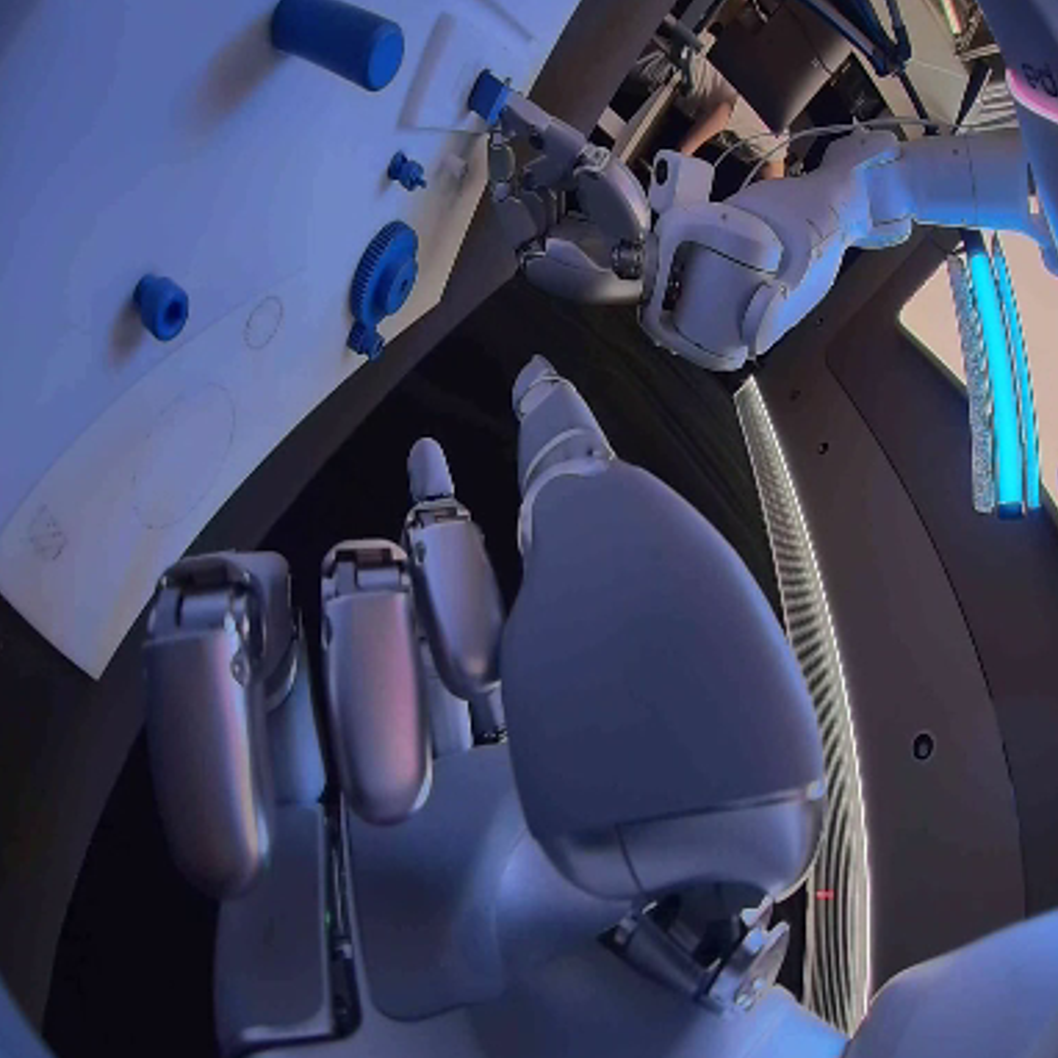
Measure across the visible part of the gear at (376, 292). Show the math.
True size ~ 7.5 cm
Edges: (349, 348), (408, 229)
Apparent size = sqrt((408 - 349)**2 + (348 - 229)**2) = 133 px
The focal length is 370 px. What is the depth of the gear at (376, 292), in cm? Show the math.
Distance = focal length * true size / apparent size = 370 * 7.5 / 133 = 20.9 cm
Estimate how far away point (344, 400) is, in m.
0.29
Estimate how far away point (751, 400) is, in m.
2.18
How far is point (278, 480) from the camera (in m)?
0.24
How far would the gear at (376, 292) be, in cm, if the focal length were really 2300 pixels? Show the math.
Distance = focal length * true size / apparent size = 2300 * 7.5 / 133 = 129.7 cm
